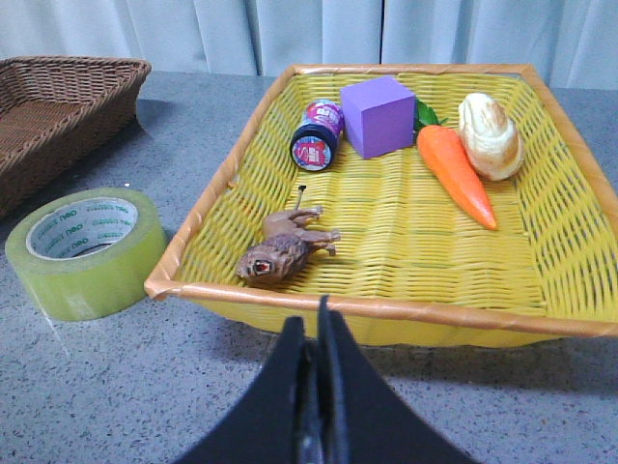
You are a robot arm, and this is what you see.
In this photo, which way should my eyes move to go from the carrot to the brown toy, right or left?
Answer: left
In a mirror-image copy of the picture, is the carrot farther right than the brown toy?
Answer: no
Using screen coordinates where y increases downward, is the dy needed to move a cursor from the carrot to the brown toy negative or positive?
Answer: positive
